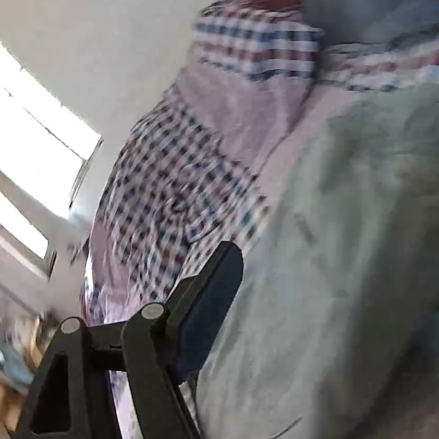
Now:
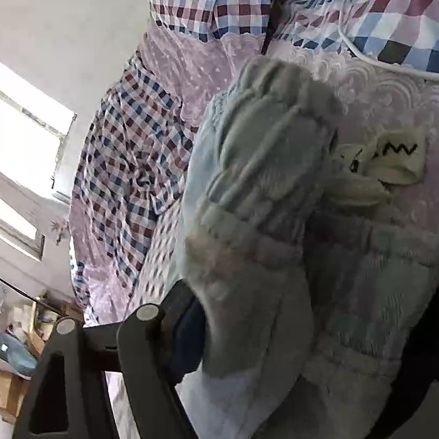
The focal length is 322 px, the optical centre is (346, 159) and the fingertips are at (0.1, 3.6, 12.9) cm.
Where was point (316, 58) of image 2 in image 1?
[385, 99]
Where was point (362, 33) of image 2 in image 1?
[428, 81]
